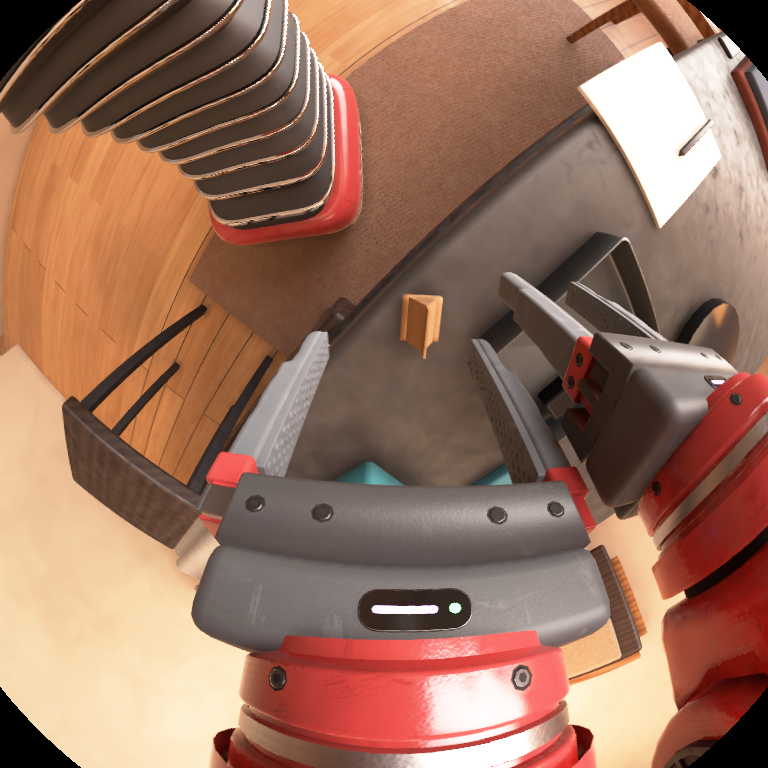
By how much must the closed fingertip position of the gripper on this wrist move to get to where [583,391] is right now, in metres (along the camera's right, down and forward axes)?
(0.056, 0.023, -0.087)

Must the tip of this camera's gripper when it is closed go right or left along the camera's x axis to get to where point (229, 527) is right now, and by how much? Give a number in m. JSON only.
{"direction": "left", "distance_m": 0.040}

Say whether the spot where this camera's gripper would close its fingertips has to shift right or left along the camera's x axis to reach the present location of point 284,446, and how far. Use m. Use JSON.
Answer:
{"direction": "left", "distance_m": 0.043}

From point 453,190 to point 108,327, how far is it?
5.613ft

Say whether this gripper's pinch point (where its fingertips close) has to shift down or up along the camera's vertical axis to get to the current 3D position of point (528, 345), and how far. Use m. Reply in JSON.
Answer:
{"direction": "up", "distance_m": 0.025}

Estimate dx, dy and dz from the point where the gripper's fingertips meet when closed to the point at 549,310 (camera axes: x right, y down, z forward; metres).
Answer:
(0.064, -0.012, -0.054)

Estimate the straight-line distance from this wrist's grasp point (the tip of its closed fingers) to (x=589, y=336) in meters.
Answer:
0.10

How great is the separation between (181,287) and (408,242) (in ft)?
3.04

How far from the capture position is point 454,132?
0.70 metres

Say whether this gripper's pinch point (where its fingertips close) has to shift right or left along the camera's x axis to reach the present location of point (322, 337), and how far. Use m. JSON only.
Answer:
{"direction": "left", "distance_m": 0.042}

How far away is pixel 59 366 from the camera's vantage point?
1.13 m

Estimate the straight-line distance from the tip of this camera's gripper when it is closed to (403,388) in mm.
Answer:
185

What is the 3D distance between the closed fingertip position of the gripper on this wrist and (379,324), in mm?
146

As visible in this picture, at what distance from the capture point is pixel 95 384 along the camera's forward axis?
121.7 centimetres

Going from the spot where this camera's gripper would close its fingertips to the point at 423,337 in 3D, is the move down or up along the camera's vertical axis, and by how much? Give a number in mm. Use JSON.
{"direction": "up", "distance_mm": 23}

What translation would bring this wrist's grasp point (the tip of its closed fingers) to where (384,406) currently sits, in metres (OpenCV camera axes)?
(-0.008, 0.048, 0.197)

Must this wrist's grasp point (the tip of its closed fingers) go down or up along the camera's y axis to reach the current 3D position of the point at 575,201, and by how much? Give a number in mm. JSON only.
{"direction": "up", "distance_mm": 174}

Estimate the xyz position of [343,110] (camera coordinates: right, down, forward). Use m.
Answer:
(-0.102, -0.689, 0.511)

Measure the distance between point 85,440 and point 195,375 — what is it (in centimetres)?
81.8

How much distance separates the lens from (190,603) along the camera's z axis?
1228mm
